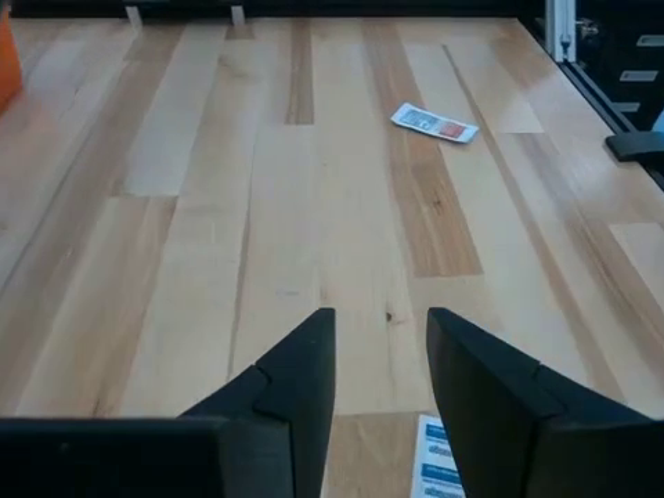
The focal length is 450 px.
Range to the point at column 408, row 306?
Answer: 23.7 centimeters
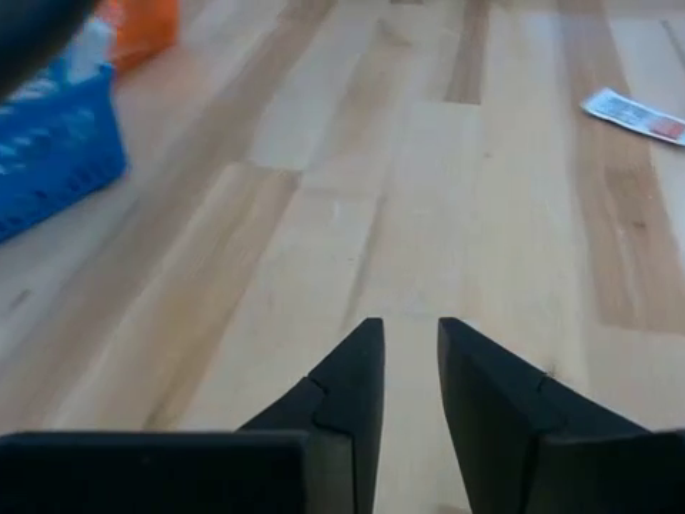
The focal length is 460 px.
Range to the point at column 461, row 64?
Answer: 32.6 centimeters
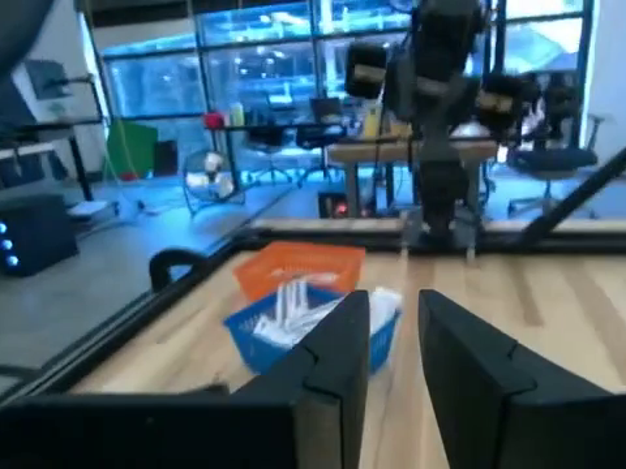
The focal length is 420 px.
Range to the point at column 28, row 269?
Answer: 333.1 centimeters
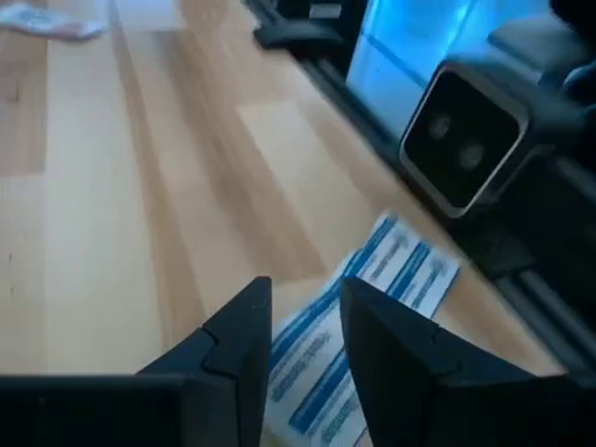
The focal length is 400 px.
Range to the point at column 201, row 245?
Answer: 14.2 centimeters
